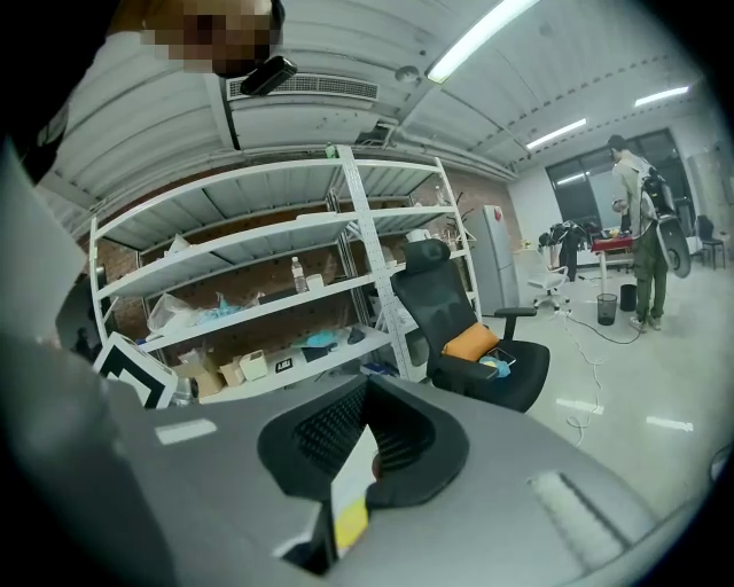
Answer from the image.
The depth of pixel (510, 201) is 317.2 centimetres.
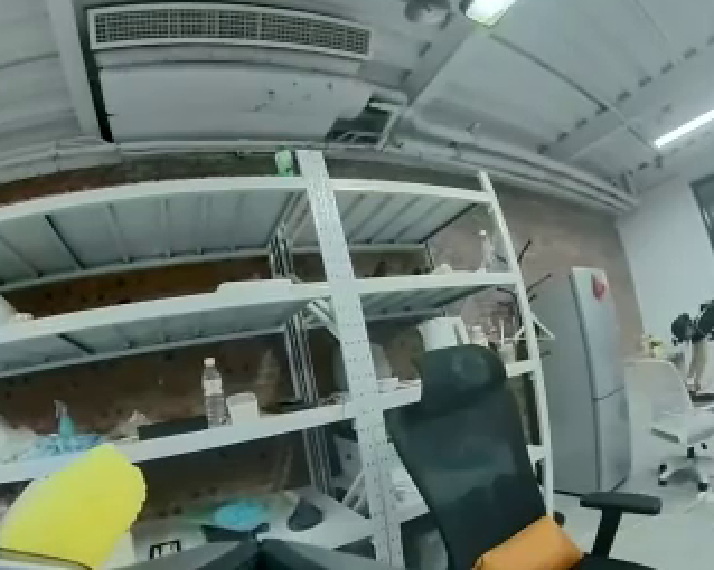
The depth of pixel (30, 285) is 112.6 centimetres.
